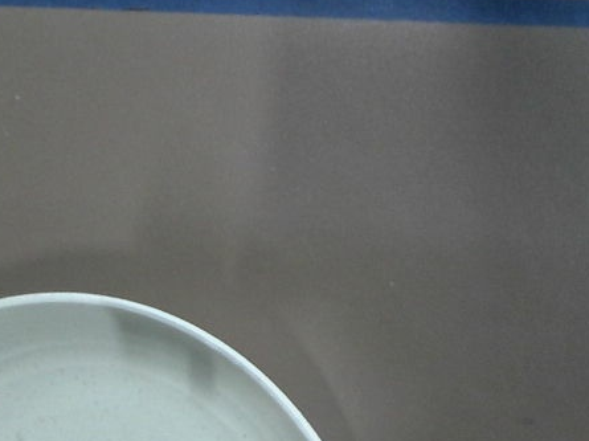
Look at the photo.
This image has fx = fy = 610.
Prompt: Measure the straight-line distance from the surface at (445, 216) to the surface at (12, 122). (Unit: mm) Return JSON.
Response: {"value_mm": 160}

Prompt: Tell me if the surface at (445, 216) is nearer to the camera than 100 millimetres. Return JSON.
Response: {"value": false}

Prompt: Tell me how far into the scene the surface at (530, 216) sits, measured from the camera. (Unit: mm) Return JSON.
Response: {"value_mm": 205}

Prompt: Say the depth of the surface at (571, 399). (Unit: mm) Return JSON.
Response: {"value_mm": 203}

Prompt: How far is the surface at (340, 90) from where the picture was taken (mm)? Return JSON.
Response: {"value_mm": 212}

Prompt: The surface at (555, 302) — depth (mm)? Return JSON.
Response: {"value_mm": 204}

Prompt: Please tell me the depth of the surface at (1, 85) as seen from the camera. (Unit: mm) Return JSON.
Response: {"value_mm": 224}

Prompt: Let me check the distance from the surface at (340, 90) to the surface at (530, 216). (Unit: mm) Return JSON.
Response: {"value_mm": 76}

